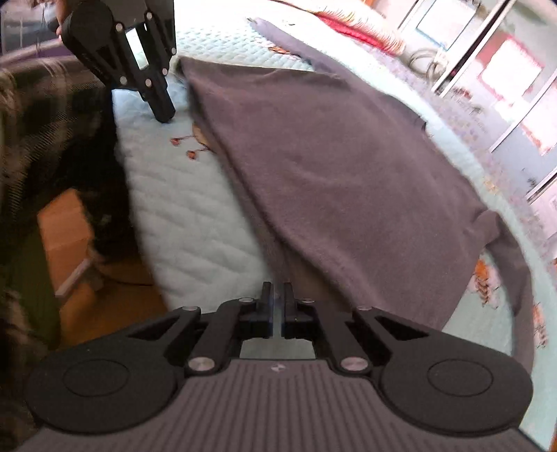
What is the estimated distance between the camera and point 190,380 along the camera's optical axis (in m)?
0.052

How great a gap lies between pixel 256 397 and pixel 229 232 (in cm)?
13.2

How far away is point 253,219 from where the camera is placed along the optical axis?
182 millimetres

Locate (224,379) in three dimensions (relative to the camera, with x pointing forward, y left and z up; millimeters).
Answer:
(55, 14, -36)

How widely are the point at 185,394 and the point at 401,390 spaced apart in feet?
0.165

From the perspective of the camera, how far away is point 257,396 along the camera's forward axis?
50 millimetres

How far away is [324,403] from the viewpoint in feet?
0.160

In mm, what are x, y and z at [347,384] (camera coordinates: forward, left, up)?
(54, -16, -37)

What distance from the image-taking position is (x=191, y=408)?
0.046 meters

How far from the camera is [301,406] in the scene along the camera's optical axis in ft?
0.157

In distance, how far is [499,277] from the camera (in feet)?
1.011

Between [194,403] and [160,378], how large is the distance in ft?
0.037

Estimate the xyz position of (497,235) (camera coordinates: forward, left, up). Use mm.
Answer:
(319, -353, -11)

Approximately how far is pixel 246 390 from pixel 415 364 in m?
0.043

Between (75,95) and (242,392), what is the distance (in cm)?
23.8

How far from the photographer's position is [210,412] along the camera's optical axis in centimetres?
4.5

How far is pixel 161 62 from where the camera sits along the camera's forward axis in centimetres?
20.2
